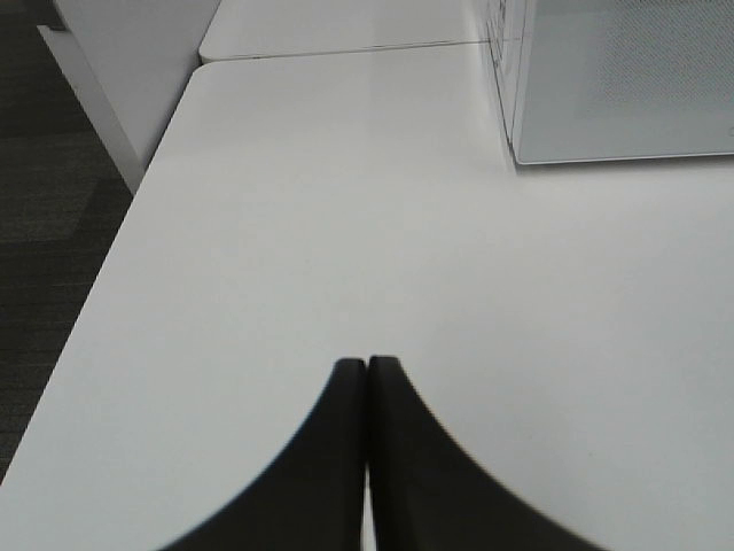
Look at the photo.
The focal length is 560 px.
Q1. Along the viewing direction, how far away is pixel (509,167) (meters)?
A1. 0.536 m.

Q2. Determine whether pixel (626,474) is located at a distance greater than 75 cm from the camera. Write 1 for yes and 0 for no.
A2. 0

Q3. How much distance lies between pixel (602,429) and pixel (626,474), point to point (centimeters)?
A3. 2.9 cm.

